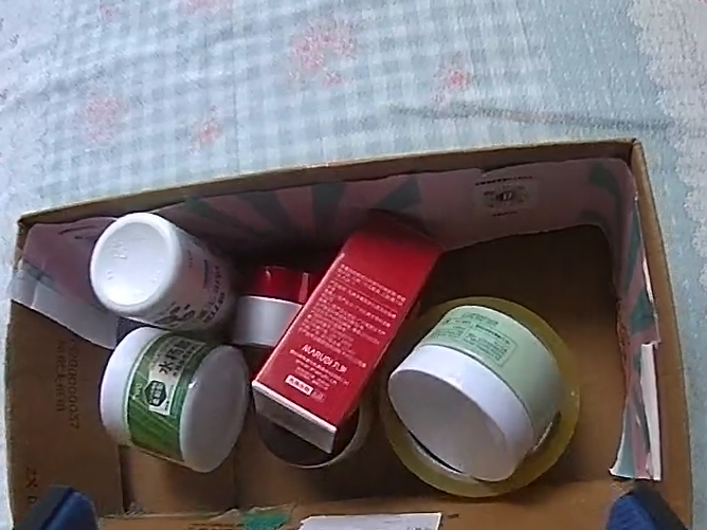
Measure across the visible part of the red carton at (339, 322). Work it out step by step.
True size: about 4.0 cm
Edge pixels: (304, 303), (386, 349)
Size in pixels = sqrt((386 - 304)^2 + (349 - 303)^2) = 94 px
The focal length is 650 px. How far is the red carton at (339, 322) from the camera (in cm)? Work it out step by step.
Distance = focal length * true size / size in pixels = 650 * 4.0 / 94 = 27.7 cm
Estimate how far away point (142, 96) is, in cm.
41.9
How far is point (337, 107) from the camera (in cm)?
37.7
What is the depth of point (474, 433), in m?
0.257
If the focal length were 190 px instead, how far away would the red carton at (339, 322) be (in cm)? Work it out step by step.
Distance = focal length * true size / size in pixels = 190 * 4.0 / 94 = 8.1 cm
